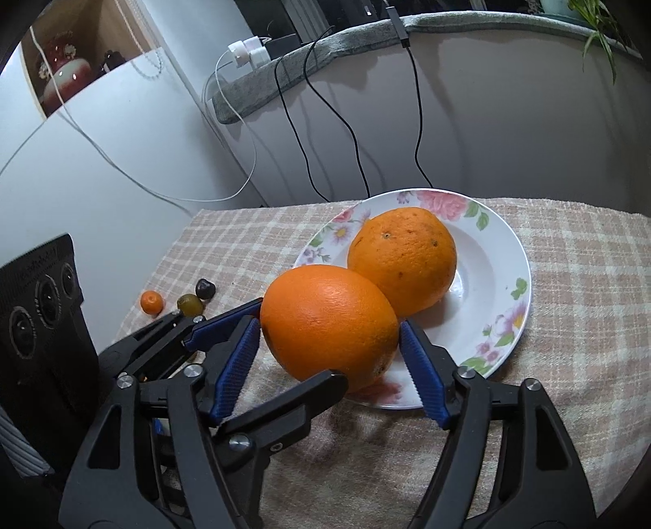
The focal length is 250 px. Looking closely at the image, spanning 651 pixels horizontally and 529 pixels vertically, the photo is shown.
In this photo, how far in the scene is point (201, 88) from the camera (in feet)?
1.406

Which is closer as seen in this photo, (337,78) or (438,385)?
(438,385)

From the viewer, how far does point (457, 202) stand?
18.4 cm

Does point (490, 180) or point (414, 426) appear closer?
point (414, 426)

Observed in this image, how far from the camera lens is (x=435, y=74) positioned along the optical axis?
263 millimetres

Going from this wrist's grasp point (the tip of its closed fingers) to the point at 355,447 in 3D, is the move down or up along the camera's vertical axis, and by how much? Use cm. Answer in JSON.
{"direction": "down", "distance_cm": 8.4}

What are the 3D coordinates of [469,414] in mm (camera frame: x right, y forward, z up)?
(40, 52, -44)

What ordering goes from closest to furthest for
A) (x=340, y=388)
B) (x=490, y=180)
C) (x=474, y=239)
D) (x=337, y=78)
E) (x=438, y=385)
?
1. (x=438, y=385)
2. (x=340, y=388)
3. (x=474, y=239)
4. (x=337, y=78)
5. (x=490, y=180)

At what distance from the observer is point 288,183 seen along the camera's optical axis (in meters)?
0.567

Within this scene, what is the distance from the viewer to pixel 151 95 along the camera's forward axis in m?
0.339

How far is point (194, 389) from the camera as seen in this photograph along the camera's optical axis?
64 millimetres

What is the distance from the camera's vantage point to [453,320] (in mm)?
150

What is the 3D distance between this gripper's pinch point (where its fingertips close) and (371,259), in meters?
0.045

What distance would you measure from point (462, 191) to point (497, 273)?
0.321 m

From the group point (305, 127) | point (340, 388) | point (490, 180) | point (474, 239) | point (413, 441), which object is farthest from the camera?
point (305, 127)

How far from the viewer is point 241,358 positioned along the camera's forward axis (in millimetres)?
87

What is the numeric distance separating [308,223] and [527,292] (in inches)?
9.42

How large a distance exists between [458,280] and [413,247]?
62 mm

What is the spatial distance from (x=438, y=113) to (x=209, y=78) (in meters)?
0.510

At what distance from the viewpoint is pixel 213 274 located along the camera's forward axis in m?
0.307

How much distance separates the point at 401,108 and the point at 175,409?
425 mm

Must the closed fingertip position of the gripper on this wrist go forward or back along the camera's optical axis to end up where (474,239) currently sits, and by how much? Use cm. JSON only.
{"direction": "forward", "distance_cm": 3.9}

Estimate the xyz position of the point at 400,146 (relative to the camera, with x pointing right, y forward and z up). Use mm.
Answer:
(125, 390, 190)

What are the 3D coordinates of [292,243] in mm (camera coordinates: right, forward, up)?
(-40, 283, 16)

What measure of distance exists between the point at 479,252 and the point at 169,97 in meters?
0.605

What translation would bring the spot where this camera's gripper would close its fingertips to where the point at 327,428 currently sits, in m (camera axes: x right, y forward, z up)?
(-0.001, 0.011, -0.079)
